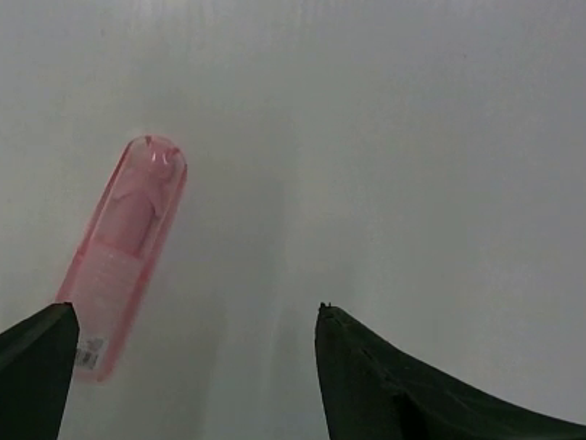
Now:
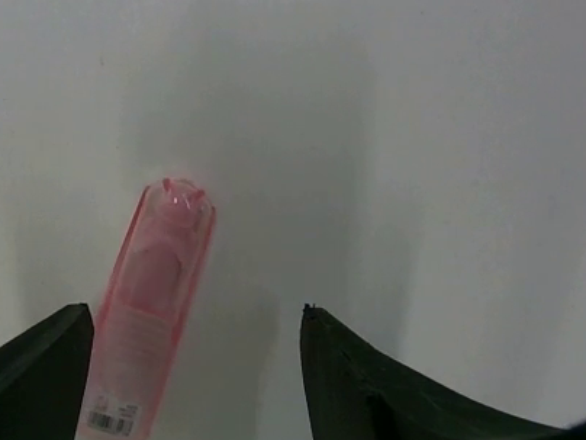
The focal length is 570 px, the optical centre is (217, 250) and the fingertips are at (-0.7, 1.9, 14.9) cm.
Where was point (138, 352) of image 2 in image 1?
[109, 287]
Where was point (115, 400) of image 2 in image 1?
[84, 333]
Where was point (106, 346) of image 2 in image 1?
[81, 283]
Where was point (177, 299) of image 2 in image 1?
[148, 245]
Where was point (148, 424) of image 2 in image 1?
[111, 362]
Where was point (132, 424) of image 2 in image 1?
[97, 358]
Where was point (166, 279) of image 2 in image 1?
[140, 223]
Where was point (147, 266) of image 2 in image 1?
[124, 210]
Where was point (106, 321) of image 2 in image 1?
[82, 263]
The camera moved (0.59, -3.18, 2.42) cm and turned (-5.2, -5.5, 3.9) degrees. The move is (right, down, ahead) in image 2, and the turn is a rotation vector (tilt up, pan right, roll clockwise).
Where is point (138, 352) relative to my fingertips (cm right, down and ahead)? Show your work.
Same point in image 1: (109, 287)
Lens distortion: small
With the camera's turn undone = (109, 287) rotated by (5.2, 5.5, -3.9) degrees = (166, 240)
Parallax in y = 240 - 352 = -112 px
Pixels from centre = 240 - 250 = -10 px
Depth = (focal length * move down - pixels from centre * move ahead) / parallax = (570 * (-3.18) - (-10) * 2.42) / (-112) = (-1812.6 - (-24.2)) / (-112) = -1788.4 / (-112) = 16.0 cm
Right of the camera = (x - centre x) * depth / focal length = (138 - 217) * 16.0 / 570 = -2.2 cm
Down from the camera = (y - centre y) * depth / focal length = (352 - 250) * 16.0 / 570 = 2.9 cm
From the fingertips = (right, down, depth) - fingertips = (-2.2, 2.9, 16.0) - (-0.7, 1.9, 14.9) = (-1.5, 1.0, 1.1) cm
If I closed now, would that point be between the fingertips? maybe
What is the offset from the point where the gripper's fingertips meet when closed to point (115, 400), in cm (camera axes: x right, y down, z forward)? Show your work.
Same point in image 1: (84, 333)
Lens distortion: small
With the camera's turn undone = (84, 333) rotated by (5.2, 5.5, -3.9) degrees = (146, 287)
Parallax in y = 287 - 400 = -113 px
Pixels from centre = 287 - 250 = 37 px
Depth = (focal length * move down - pixels from centre * move ahead) / parallax = (570 * (-3.18) - 37 * 2.42) / (-113) = (-1812.6 - 89.54) / (-113) = -1902.14 / (-113) = 16.8 cm
Right of the camera = (x - centre x) * depth / focal length = (115 - 217) * 16.8 / 570 = -3.0 cm
Down from the camera = (y - centre y) * depth / focal length = (400 - 250) * 16.8 / 570 = 4.4 cm
From the fingertips = (right, down, depth) - fingertips = (-3.0, 4.4, 16.8) - (-0.7, 1.9, 14.9) = (-2.3, 2.5, 1.9) cm
If I closed now, would that point be between the fingertips? no
